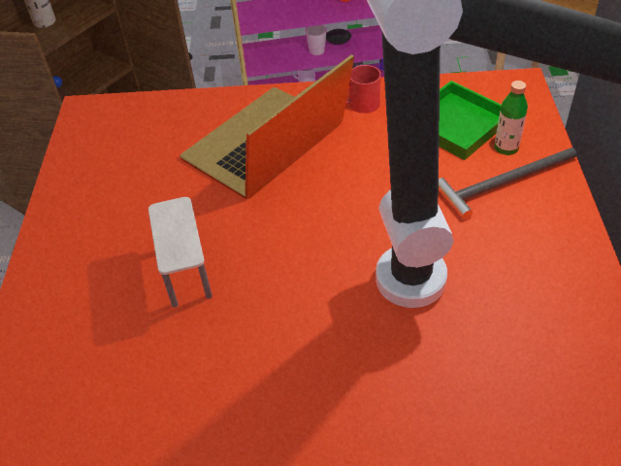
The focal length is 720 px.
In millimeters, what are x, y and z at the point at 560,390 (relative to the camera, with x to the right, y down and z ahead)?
(430, 272, 1240)

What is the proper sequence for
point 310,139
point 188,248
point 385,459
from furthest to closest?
point 310,139
point 188,248
point 385,459

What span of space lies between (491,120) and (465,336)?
0.62 m

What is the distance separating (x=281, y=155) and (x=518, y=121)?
523mm

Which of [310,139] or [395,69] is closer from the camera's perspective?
[395,69]

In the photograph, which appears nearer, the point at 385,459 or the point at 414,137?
the point at 414,137

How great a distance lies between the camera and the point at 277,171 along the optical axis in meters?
1.62

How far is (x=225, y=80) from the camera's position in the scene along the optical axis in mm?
2914

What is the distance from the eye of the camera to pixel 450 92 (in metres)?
1.80

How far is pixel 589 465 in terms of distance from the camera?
3.772ft

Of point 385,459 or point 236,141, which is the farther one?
point 236,141

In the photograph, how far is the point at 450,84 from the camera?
1784 mm

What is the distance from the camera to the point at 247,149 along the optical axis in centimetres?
145.4

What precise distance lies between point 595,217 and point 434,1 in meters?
0.79

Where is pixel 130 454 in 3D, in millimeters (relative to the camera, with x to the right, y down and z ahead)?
(-301, 371, 1205)

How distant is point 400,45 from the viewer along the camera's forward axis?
0.94 m

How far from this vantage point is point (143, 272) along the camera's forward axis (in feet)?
4.83

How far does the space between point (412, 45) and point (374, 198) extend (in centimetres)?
65.3

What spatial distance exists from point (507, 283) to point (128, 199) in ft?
2.75

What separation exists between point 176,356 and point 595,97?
3.939ft

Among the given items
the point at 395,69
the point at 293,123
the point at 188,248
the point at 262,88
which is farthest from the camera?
the point at 262,88

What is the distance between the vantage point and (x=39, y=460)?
1207mm

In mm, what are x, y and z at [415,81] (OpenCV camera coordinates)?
(148, -213, 1010)
